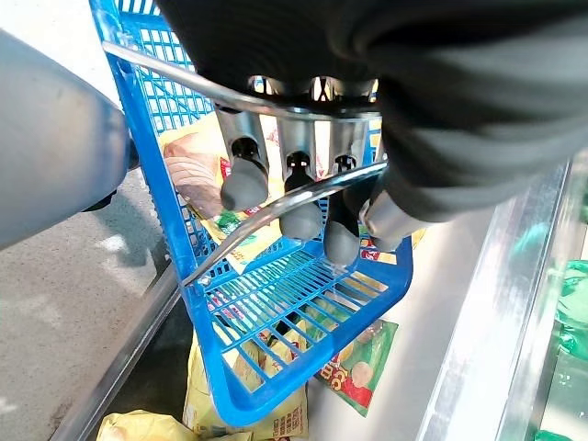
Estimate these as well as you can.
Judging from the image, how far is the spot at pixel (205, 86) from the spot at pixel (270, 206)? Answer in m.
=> 0.041 m.
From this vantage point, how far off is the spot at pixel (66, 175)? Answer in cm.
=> 12.6 cm.
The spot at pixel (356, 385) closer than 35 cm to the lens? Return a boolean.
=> False
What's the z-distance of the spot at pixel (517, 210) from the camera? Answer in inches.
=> 8.8 in.
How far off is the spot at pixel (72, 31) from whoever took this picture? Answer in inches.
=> 21.7 in.
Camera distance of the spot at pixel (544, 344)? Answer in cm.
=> 20.2 cm.
